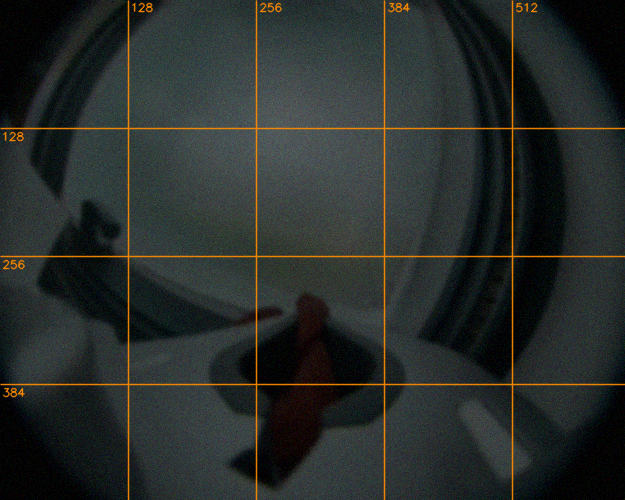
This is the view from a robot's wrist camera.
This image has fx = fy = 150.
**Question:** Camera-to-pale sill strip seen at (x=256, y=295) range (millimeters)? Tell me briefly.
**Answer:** Roughly 126 mm.

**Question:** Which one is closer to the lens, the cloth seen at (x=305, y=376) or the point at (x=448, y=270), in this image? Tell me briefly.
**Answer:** The cloth seen at (x=305, y=376), by the look of it.

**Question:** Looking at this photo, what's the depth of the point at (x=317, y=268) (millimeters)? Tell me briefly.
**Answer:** Its depth is about 127 mm.

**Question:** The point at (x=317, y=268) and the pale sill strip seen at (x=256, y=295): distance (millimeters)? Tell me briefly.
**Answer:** About 61 mm apart.

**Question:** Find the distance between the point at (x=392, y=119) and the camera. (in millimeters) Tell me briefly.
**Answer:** I'd say 108 mm.

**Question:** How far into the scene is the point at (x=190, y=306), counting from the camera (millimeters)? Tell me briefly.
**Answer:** It's roughly 105 mm from the lens.

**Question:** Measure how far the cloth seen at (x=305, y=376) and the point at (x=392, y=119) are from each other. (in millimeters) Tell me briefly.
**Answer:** The distance is about 218 mm.

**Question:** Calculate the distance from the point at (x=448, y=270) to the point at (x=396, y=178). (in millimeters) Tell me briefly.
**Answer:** My estimate is 91 mm.

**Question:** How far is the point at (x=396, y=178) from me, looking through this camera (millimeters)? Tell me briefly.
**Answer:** Its depth is about 120 mm.

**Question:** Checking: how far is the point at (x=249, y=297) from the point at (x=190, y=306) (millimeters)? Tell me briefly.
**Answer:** I'd say 55 mm.

